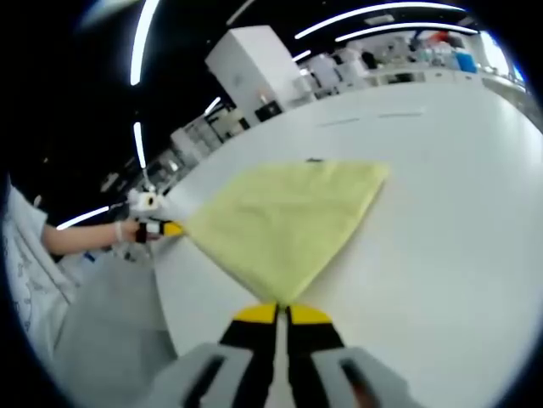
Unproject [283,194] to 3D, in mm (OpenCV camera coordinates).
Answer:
(7, -36, 256)

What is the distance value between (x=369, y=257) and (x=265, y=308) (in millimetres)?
93

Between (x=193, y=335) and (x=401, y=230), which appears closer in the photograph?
(x=401, y=230)

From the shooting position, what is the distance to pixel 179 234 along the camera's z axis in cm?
41.9

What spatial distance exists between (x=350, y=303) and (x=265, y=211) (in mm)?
162

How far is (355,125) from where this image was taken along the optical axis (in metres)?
0.340

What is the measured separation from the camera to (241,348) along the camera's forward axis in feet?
0.195

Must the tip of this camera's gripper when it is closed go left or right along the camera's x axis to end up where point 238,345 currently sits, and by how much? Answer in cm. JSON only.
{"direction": "left", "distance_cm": 2.8}

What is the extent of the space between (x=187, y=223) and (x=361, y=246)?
41.2cm

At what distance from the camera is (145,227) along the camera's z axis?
0.360m

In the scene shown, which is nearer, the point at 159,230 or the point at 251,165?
the point at 159,230

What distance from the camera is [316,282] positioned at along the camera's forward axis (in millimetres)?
141

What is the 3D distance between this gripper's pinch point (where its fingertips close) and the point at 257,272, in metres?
0.052

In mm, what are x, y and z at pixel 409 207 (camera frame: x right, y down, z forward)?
(125, -11, 138)

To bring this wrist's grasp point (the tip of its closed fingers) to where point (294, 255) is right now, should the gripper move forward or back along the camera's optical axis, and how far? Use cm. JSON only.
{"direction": "forward", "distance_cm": 3.0}

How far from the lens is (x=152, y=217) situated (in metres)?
0.390

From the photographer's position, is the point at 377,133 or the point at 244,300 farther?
the point at 377,133

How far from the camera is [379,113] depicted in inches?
12.96

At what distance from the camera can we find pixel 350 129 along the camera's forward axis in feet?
1.087

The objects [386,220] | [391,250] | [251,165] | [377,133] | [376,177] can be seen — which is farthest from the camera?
[251,165]

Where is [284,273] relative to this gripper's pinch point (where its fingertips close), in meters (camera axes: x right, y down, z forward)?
(-0.006, -0.009, 0.021)

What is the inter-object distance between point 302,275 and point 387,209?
0.105 m

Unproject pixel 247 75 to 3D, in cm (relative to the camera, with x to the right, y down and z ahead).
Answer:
(-51.7, -237.9, 220.5)

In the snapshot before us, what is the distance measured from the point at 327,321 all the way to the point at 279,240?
0.110m

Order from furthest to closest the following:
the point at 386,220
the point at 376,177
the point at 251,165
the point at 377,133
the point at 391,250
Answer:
1. the point at 251,165
2. the point at 377,133
3. the point at 376,177
4. the point at 386,220
5. the point at 391,250

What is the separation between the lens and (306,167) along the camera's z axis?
28.9 centimetres

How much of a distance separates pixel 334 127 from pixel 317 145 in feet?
0.342
